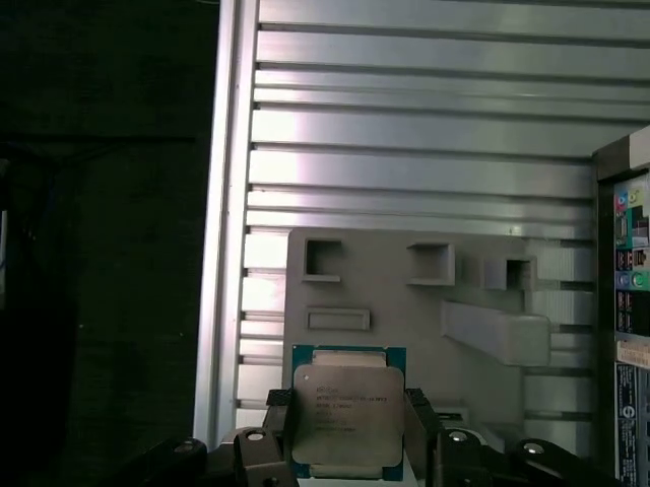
So how far away from us is the grey fixture at 406,326 in this picture? 36.4 centimetres
Is the separation between the slatted table at 406,131 and the camera under 27 centimetres? No
Distance between pixel 49,53 and the grey fixture at 406,326 please 146.6 centimetres
what is distance of the cpu at 348,416 to the camera 15.2 centimetres
Between pixel 89,220 and pixel 460,78, which is nearer the lens? Pixel 460,78
Camera-wise, pixel 502,192 or pixel 120,222, which is closer? Pixel 502,192
Estimate the camera's range to pixel 284,367. 36.2 centimetres
In this photo, does pixel 492,238 lie less than 30 centimetres from the point the shot was taken from? No
